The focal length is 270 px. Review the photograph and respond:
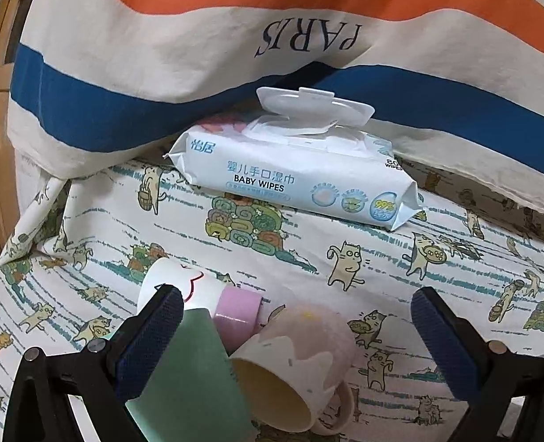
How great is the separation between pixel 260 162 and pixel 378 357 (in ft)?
0.804

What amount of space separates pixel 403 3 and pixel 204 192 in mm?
285

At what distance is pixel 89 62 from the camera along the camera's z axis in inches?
5.94

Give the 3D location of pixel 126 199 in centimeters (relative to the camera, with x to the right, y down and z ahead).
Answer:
(-15.7, -2.1, 26.4)

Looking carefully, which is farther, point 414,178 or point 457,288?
point 414,178

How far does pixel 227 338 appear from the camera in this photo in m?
0.218

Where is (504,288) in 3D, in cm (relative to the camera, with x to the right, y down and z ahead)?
(24.7, 7.7, 20.7)

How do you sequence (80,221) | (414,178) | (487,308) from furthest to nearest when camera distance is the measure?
(414,178)
(80,221)
(487,308)

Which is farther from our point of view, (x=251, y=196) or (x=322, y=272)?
(x=322, y=272)

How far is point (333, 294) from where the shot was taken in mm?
256

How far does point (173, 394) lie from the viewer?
0.117 meters

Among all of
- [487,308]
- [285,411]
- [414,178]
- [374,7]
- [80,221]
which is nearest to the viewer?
[285,411]

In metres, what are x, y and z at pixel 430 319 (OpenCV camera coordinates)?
(0.058, 0.038, 0.085)

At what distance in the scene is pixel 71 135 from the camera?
7.37 inches

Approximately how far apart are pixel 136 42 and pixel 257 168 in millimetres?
145

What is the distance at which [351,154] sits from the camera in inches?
8.31

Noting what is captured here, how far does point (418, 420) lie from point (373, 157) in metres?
0.268

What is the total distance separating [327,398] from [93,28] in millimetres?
331

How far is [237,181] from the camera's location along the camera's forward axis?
8.48 inches

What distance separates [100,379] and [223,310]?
176 mm

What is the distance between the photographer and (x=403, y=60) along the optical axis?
200 mm

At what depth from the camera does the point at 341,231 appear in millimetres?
228

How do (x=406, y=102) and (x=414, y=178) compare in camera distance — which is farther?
(x=414, y=178)
